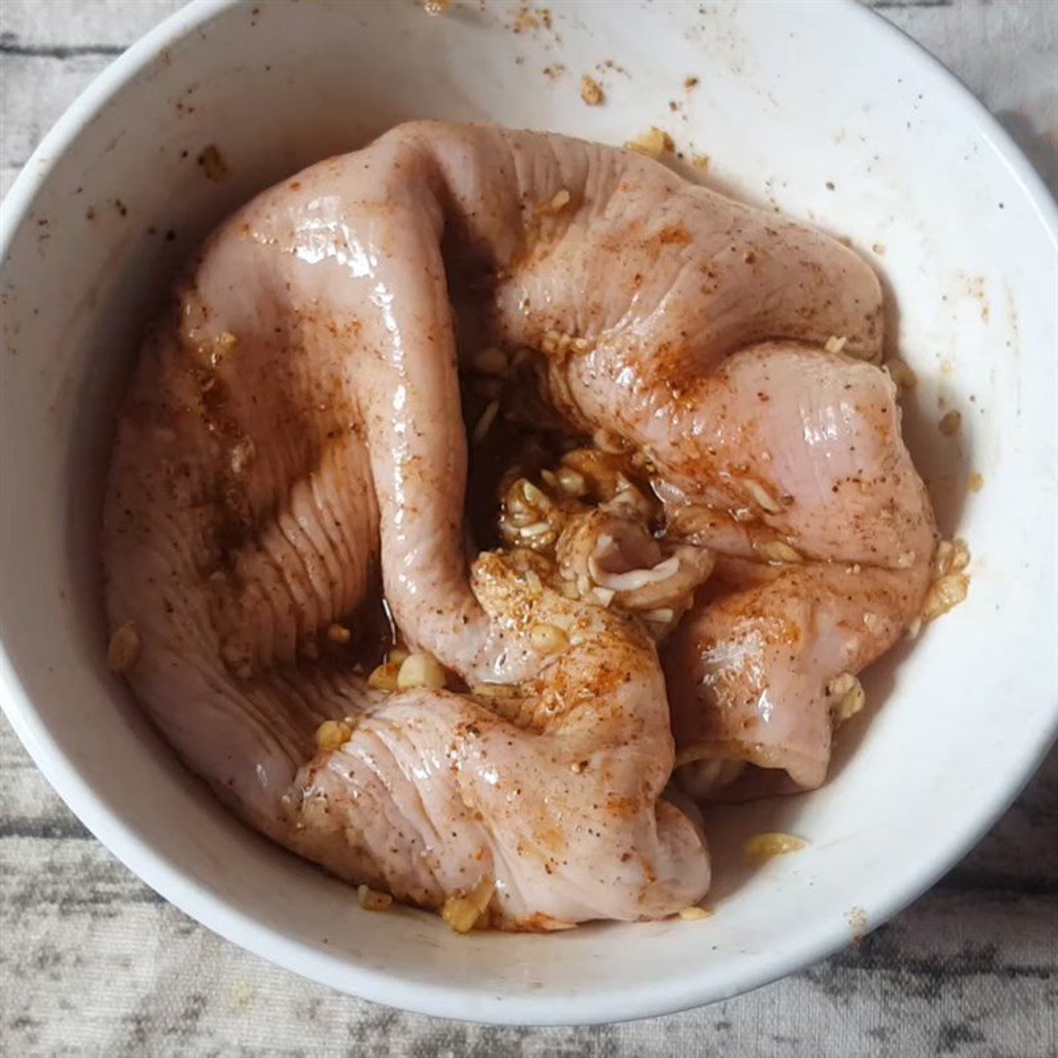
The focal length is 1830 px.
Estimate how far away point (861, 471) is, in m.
0.317
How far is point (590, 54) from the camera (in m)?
0.335
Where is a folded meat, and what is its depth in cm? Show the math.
Position in the image: (381, 474)
Endpoints: (209, 778), (784, 222)
Apparent span = √((784 − 209)² + (778 − 222)²) = 800 px
Actual span ≈ 14.0 cm
Depth = focal length × actual span / apparent span = 1830 × 14.0 / 800 = 32.0 cm
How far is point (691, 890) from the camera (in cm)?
30.2
